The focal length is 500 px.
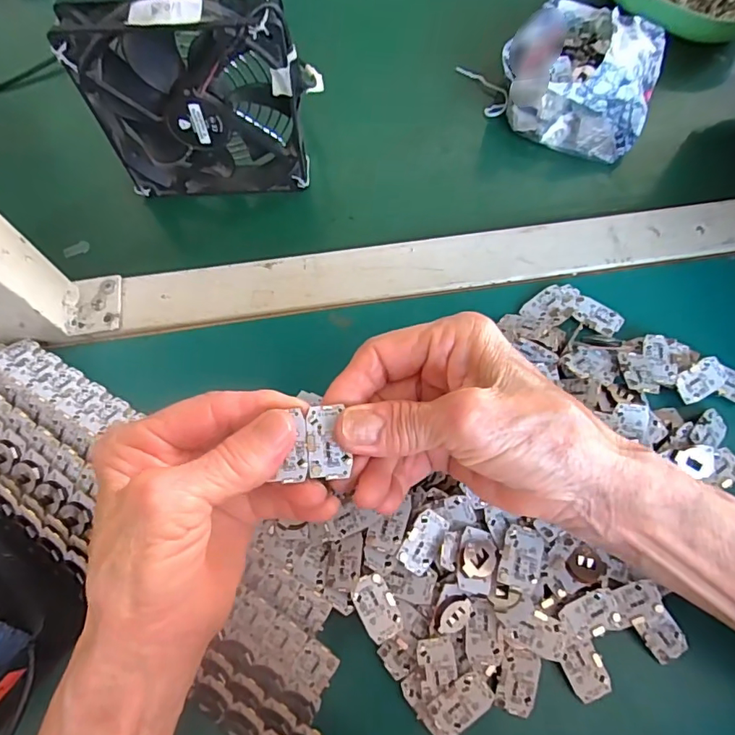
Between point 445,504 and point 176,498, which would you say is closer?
point 176,498

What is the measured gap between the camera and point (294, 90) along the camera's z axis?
0.297 meters

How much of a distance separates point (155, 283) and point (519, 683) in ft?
1.014

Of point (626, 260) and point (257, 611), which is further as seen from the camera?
point (626, 260)

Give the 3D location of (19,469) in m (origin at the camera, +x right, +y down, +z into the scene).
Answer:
(-0.184, 0.054, 0.260)

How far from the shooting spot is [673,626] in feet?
0.794

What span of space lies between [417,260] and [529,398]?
0.566 feet

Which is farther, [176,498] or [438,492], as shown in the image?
[438,492]

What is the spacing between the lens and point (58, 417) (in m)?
0.271

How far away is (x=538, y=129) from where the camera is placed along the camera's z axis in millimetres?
370

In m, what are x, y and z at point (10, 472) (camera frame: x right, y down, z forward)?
(-0.189, 0.055, 0.260)

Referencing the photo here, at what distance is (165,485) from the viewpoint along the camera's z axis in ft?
0.567

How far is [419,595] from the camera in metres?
0.235

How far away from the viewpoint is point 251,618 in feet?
0.764

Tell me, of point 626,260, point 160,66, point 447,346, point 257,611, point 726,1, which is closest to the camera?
point 447,346

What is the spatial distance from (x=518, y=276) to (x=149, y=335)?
0.786ft

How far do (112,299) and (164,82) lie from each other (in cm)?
13.2

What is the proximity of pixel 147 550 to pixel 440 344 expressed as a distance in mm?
133

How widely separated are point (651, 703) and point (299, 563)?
0.276 meters

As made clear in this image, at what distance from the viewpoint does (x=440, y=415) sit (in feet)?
0.603

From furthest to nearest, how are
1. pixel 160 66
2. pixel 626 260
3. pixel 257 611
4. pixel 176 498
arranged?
pixel 626 260 → pixel 160 66 → pixel 257 611 → pixel 176 498

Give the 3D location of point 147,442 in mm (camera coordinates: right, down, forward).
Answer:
(-87, 30, 197)

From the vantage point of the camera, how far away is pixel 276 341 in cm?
32.8
